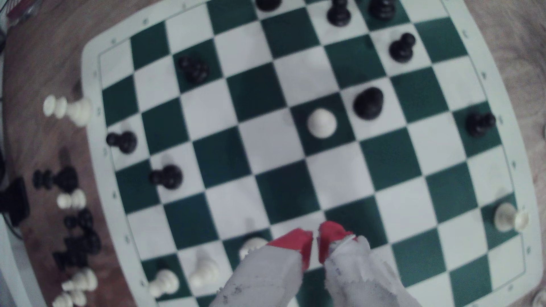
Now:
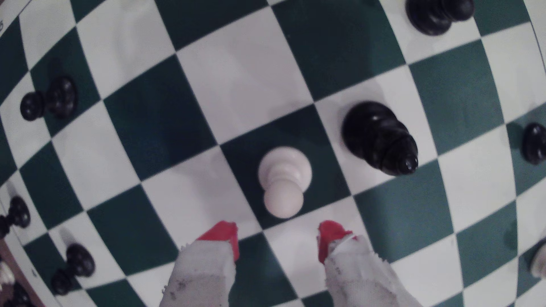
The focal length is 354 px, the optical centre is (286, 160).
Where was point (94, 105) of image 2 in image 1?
[219, 79]
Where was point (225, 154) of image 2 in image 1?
[292, 113]
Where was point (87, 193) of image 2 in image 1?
[198, 131]
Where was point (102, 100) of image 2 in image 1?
[225, 78]
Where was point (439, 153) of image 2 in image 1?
[407, 122]
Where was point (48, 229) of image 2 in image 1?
[151, 158]
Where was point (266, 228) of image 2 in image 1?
[308, 158]
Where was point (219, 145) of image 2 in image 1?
[289, 107]
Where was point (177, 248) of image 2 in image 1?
[251, 169]
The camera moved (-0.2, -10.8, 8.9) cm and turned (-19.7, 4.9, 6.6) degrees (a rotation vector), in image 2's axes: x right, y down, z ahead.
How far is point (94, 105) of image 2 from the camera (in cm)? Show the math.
In image 1: (219, 79)
Lens distortion: too large to triangulate
Depth by eye ≈ 12.1 cm
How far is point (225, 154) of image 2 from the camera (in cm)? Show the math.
In image 1: (292, 113)
Lens distortion: small
Without the rotation = (292, 113) rotated by (19.7, -4.9, -6.6) degrees = (247, -21)
Disparity in y = -21 − 154 = -175 px
Pixels from centre = -21 − 160 = -181 px
Depth = (focal length × move down − pixels from centre × move ahead) ÷ disparity = (354 × (-10.8) − (-181) × 8.9) ÷ (-175) = (-3823.2 − (-1610.9)) ÷ (-175) = -2212.3 ÷ (-175) = 12.6 cm
